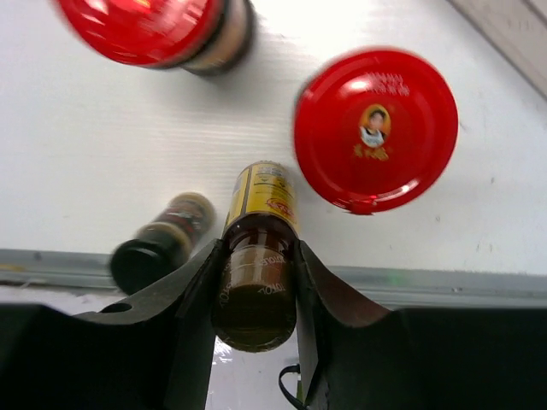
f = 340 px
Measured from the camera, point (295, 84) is 25.3 centimetres away.
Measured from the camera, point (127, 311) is 7.2 centimetres away.
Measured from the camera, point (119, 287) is 20.1 centimetres away.
